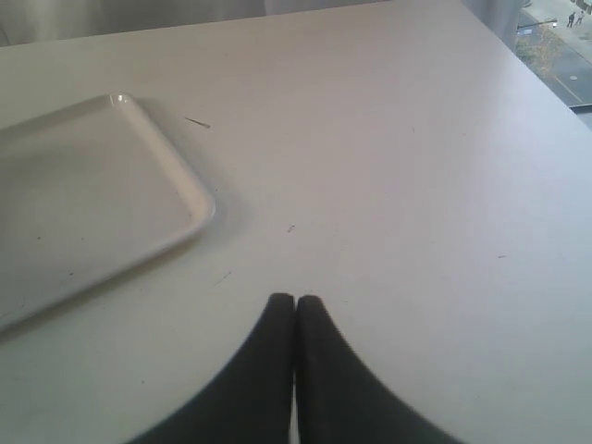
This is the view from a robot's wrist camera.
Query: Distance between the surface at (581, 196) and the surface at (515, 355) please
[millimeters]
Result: ~145 millimeters
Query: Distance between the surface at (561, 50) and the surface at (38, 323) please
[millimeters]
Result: ~2519 millimeters
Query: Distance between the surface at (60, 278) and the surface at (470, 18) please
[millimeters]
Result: ~535 millimeters
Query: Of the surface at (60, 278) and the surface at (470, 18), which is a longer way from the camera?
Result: The surface at (470, 18), it's more distant.
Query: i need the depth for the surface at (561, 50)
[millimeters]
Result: About 2197 millimeters.
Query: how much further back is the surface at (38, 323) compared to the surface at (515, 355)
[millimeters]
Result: The gap is 51 millimeters.
